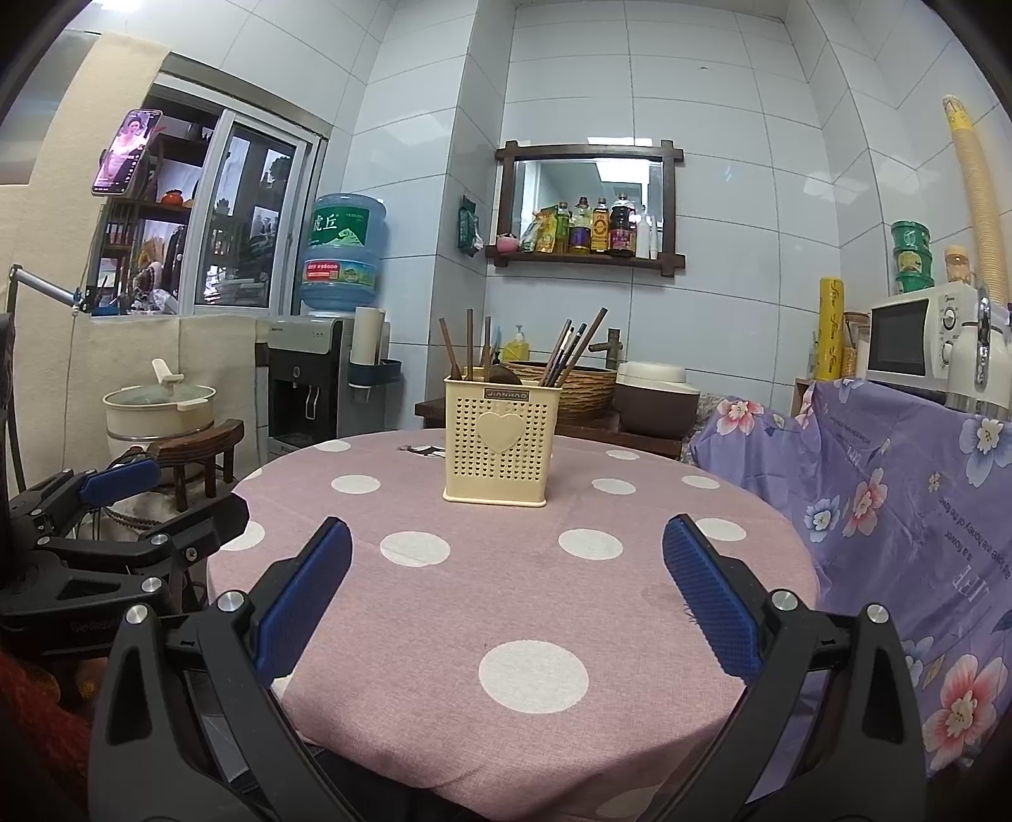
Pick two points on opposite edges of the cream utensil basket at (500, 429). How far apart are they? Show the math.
Actual size ≈ 13.0 cm
Edge pixels: (445, 439), (551, 448)
Size in pixels = √((551 - 445)² + (448 - 439)²) = 106 px
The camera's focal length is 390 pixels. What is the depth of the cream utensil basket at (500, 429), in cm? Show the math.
Depth = focal length · actual size / size in pixels = 390 · 13.0 / 106 = 47.8 cm
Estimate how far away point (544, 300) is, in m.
1.475
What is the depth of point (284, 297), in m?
1.197
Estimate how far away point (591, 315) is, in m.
1.422
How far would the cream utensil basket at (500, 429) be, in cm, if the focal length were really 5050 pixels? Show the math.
Depth = focal length · actual size / size in pixels = 5050 · 13.0 / 106 = 619.3 cm
